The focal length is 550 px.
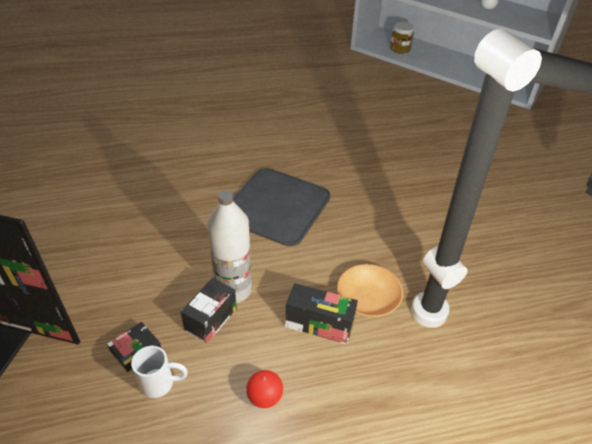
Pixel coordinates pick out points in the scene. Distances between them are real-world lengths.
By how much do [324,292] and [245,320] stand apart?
20.2 cm

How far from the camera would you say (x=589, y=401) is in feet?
3.809

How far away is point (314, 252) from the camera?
144.3 centimetres

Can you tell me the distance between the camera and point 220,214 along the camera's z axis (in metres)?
1.145

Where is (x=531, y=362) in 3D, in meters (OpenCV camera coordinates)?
(0.534, 0.319, 1.226)

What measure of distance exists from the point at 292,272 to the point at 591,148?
3.714 feet

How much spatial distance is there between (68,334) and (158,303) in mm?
255

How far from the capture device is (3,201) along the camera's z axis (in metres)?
1.546

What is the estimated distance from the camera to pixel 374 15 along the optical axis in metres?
2.248

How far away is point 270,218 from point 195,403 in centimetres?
56.3

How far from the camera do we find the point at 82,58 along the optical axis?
209.6 centimetres

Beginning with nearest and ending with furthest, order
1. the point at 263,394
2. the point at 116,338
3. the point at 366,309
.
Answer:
the point at 263,394 < the point at 116,338 < the point at 366,309

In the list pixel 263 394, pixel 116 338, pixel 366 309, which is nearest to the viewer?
pixel 263 394

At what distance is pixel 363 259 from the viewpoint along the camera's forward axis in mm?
1430

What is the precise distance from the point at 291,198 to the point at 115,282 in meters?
0.531

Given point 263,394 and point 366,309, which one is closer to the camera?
point 263,394

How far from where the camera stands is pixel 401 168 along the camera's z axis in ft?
5.571

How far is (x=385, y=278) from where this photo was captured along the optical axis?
4.474 feet

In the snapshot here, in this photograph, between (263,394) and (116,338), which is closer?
(263,394)

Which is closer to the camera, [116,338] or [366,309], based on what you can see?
[116,338]

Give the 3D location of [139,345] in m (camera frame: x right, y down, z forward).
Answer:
(-0.339, 0.268, 1.202)

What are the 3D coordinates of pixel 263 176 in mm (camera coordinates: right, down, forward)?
(-97, -136, 1648)

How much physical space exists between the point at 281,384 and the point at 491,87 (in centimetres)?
69.0
